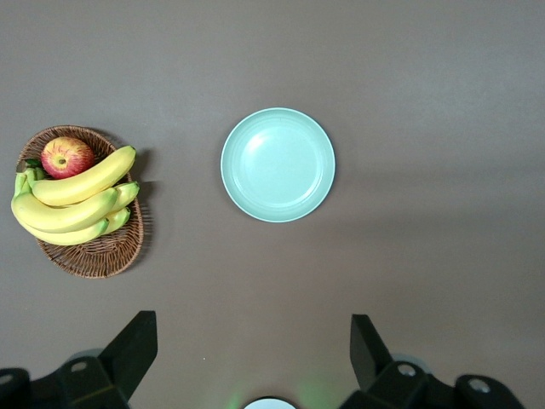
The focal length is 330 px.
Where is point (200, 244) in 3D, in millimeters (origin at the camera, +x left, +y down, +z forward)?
(142, 70, 630)

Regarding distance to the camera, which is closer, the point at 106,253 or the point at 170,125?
the point at 170,125

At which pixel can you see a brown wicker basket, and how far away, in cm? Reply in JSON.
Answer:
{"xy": [94, 260], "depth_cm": 62.6}

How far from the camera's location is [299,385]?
2.261 feet

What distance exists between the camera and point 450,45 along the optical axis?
1.821ft

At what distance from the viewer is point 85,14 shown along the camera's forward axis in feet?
1.807

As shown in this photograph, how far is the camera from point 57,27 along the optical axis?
1.821 ft

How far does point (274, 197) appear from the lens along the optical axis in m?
0.601

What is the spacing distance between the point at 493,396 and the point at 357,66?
562mm

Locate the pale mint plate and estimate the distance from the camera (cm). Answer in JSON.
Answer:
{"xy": [278, 164], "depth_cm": 59.1}

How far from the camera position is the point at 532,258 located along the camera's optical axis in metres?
0.628

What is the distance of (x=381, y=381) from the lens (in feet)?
0.330

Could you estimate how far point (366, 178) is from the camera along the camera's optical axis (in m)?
0.601

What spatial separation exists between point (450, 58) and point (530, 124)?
187 millimetres

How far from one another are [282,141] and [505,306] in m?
0.545

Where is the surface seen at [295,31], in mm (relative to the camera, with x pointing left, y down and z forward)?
(-35, -297, 553)

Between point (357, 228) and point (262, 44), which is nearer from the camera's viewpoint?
point (262, 44)

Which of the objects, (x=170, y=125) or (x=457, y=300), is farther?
(x=457, y=300)

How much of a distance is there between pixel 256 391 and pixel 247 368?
5.9 cm
